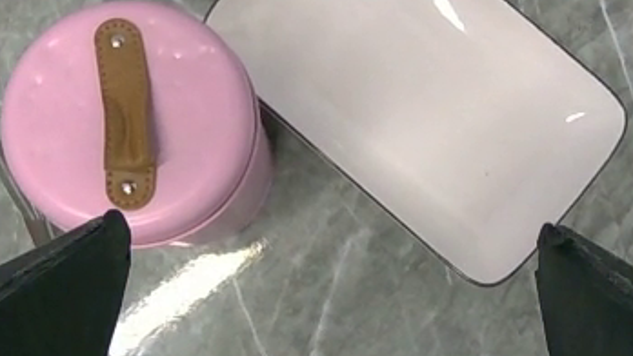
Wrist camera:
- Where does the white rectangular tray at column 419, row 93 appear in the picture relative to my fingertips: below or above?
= above
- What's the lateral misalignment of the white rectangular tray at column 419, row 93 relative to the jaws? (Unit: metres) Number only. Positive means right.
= +0.041
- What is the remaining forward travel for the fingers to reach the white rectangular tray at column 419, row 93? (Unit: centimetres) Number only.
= 24.2
